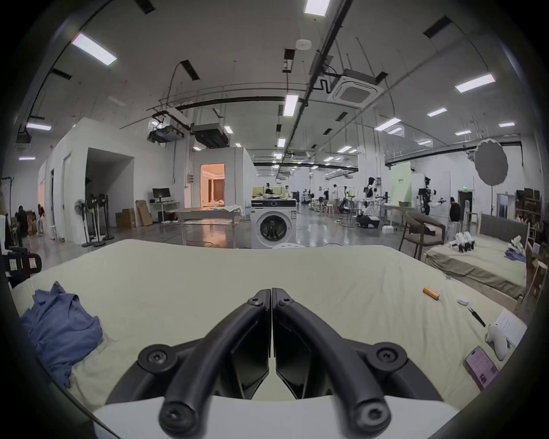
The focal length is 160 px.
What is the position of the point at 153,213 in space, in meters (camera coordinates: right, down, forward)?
(-4.414, -0.245, 4.873)

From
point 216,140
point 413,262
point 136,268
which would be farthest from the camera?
point 216,140

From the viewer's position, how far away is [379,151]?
5.795 metres

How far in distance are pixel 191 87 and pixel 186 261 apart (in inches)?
265.10

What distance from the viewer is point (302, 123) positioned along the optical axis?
7.903 m

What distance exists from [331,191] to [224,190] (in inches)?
210.47

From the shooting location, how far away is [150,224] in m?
4.411

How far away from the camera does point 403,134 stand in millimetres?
6257

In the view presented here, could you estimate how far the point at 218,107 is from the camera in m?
6.020

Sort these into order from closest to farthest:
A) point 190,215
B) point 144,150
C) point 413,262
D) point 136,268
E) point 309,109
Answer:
point 136,268 → point 413,262 → point 190,215 → point 144,150 → point 309,109

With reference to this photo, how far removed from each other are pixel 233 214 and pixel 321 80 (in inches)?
155.22

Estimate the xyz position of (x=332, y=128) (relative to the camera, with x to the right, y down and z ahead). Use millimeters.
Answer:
(3365, -5350, 8111)

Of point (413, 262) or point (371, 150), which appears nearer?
point (413, 262)

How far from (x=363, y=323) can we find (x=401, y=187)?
5.466 m

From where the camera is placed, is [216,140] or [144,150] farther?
[216,140]

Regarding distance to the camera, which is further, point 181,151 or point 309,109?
point 309,109

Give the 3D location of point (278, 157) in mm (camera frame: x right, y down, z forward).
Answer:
(199, -3554, 8808)

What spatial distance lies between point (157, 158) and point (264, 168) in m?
5.136

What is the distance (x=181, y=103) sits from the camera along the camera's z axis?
493.4 cm

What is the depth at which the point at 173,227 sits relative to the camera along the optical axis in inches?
172.69

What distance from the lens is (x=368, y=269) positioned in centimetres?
62.4

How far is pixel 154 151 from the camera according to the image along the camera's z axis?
460.9 centimetres

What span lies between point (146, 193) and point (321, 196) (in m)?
7.559
